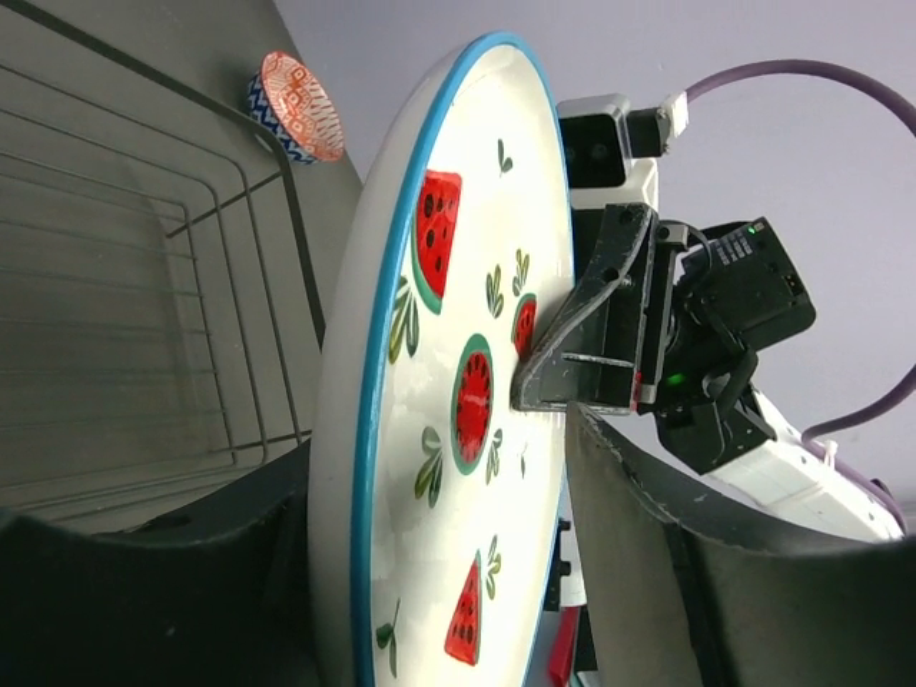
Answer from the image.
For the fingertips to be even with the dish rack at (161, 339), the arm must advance 18cm.
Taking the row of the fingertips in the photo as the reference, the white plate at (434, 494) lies below it.
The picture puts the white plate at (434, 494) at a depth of 13cm.
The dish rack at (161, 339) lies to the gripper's left.
